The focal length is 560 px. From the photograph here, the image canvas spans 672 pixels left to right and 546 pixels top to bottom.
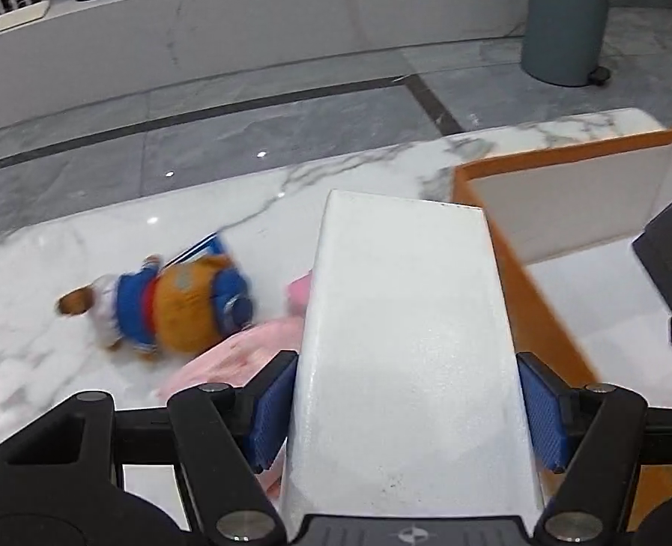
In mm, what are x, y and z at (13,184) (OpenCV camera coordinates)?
(-879, -215, 1315)

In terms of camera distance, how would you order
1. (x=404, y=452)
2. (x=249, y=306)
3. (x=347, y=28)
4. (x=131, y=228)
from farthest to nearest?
(x=347, y=28) → (x=131, y=228) → (x=249, y=306) → (x=404, y=452)

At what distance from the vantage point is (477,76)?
1.525 m

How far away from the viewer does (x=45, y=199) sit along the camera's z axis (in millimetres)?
1259

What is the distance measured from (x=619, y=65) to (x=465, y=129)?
2.350 ft

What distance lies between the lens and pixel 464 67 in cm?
157.8

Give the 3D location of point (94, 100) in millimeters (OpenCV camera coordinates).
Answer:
(-759, -509, 1556)

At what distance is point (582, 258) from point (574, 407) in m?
0.385

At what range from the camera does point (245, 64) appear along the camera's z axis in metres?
1.605

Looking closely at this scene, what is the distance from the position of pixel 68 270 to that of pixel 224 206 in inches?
6.51

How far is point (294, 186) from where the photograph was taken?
0.549m

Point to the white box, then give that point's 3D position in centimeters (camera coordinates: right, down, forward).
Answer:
[411,351], at (1.8, 1.9, 13.2)

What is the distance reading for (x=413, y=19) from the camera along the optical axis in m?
1.616

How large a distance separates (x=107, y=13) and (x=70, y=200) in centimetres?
57.2

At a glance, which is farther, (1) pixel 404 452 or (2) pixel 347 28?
(2) pixel 347 28

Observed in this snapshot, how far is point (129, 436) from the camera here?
0.298ft

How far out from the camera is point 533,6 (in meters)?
1.399

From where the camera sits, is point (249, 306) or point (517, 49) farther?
point (517, 49)
